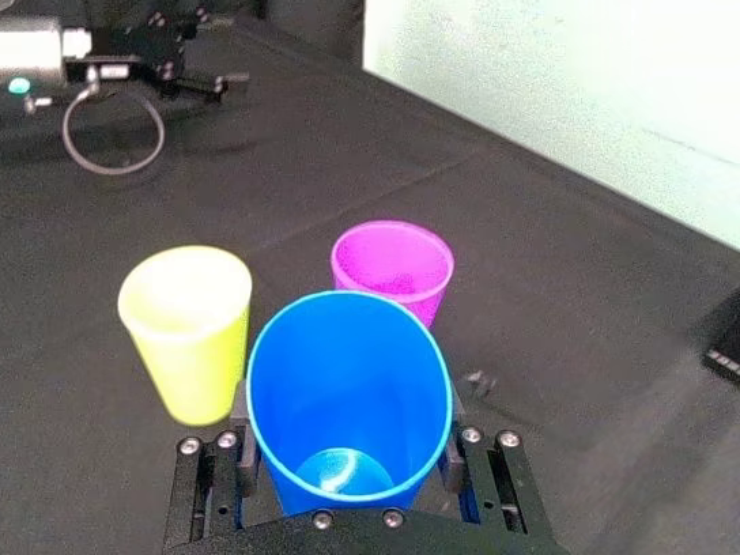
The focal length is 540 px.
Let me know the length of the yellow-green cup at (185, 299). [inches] Based on the photo, the length of the yellow-green cup at (185, 299) is estimated at 3.8 inches.
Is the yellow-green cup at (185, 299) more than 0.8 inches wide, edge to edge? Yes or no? Yes
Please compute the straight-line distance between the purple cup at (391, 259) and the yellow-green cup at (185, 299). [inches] The segment joining the purple cup at (391, 259) and the yellow-green cup at (185, 299) has a length of 4.8 inches.
